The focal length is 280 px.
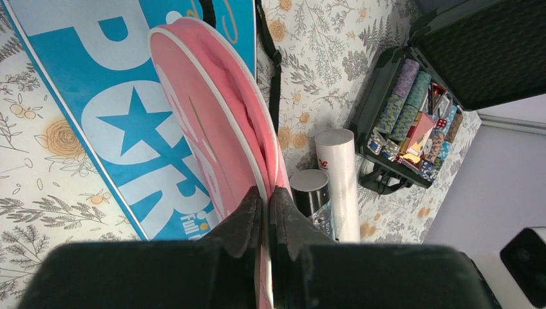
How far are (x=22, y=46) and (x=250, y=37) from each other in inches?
8.91

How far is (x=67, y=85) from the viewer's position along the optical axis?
10.24 inches

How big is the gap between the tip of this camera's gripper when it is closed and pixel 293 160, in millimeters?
334

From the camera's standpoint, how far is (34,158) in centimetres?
28.0

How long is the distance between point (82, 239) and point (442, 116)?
0.68m

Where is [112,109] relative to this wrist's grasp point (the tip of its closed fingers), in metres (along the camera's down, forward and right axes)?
(-0.069, 0.135, -0.165)

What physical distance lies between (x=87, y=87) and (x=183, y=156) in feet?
0.40

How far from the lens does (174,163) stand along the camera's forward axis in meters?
0.34

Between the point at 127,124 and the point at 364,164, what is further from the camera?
the point at 364,164

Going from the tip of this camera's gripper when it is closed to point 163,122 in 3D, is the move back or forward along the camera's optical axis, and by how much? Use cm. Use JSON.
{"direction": "forward", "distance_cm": 16.7}

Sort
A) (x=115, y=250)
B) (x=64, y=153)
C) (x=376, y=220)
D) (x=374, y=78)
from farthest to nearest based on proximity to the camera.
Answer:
(x=376, y=220) > (x=374, y=78) > (x=64, y=153) > (x=115, y=250)

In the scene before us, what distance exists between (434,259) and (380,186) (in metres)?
0.63

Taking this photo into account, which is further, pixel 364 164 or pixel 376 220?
pixel 376 220

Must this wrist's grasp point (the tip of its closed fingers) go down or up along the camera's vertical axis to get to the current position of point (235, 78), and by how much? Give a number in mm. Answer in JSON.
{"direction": "up", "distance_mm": 55}

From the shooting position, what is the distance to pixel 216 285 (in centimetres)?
3.5

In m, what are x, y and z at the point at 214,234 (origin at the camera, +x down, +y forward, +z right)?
(0.023, 0.081, -0.017)

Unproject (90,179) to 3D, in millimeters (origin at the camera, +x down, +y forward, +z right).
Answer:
(25, 314, -211)

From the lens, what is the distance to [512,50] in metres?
0.50

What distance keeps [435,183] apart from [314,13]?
0.67 metres

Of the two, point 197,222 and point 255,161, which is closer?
point 255,161

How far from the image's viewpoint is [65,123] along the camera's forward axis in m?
0.29

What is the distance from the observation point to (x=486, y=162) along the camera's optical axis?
2.878ft

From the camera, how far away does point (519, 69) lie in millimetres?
537

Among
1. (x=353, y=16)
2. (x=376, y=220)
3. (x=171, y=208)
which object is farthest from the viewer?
(x=376, y=220)

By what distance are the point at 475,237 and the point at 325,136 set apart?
0.69 m

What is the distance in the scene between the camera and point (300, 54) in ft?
1.40

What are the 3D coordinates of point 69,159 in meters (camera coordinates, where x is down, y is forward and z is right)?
(0.002, 0.297, -0.222)
